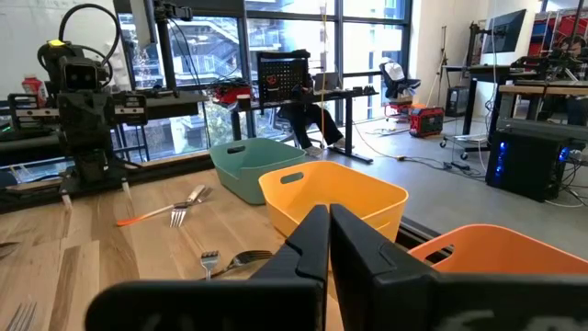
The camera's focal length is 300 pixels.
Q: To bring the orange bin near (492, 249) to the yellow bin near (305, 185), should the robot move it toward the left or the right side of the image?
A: Left.
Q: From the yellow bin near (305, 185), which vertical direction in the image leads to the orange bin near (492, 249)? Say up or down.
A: Down.
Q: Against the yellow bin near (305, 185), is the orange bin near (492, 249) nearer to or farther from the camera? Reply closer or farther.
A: Closer.
